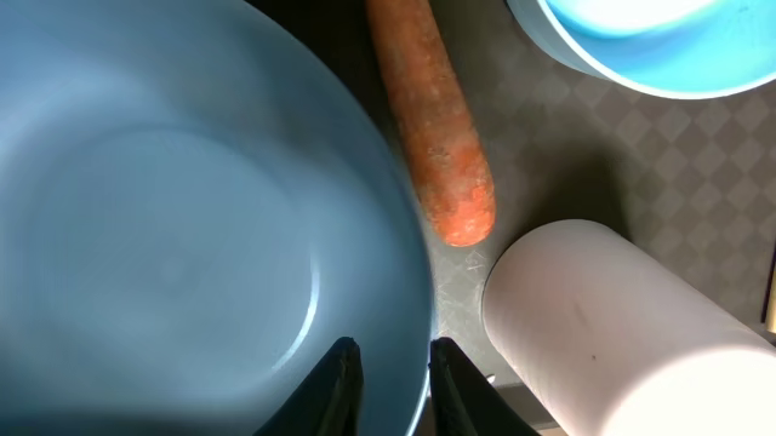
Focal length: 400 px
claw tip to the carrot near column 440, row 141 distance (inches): 3
